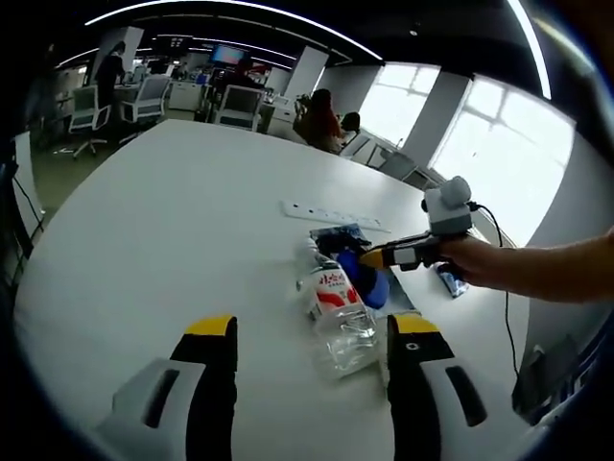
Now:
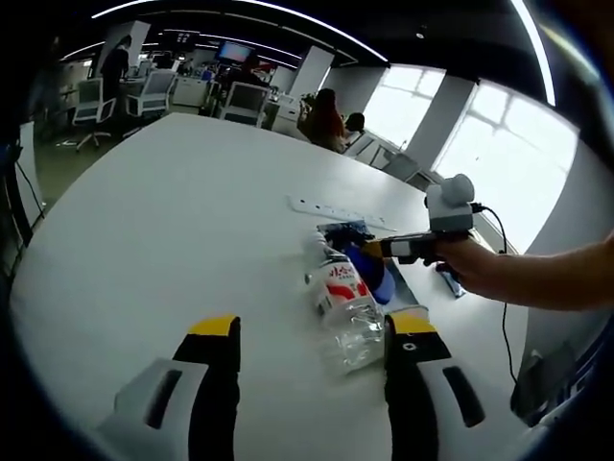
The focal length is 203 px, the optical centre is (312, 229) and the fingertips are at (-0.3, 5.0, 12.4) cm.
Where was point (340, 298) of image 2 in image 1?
[329, 305]
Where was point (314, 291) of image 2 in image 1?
[305, 298]
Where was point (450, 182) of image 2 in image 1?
[449, 185]
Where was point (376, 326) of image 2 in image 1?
[367, 332]
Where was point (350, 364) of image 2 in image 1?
[342, 369]
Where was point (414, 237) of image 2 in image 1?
[418, 242]
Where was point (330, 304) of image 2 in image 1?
[320, 312]
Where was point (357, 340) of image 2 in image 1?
[348, 346]
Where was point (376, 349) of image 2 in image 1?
[370, 353]
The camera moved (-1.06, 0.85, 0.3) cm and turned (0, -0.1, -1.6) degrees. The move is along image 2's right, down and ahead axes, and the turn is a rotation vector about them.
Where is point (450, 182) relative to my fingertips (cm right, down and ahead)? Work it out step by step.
Match in image 1: (449, 185)
Lens distortion: too large to triangulate
Estimated depth ≈ 21.1 cm
Right of the camera ≈ 17.7 cm
Down from the camera ≈ -6.0 cm
Offset = (right, down, depth) - fingertips = (17.7, -6.0, 21.1) - (-0.3, 5.0, 12.4) = (18.0, -11.0, 8.7) cm
Between the fingers? no
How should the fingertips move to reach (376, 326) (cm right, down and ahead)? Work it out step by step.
Match in image 1: (367, 332)
Lens distortion: too large to triangulate
Estimated depth ≈ 18.0 cm
Right of the camera ≈ 6.4 cm
Down from the camera ≈ 9.7 cm
Offset = (right, down, depth) - fingertips = (6.4, 9.7, 18.0) - (-0.3, 5.0, 12.4) = (6.7, 4.7, 5.6) cm
Between the fingers? no
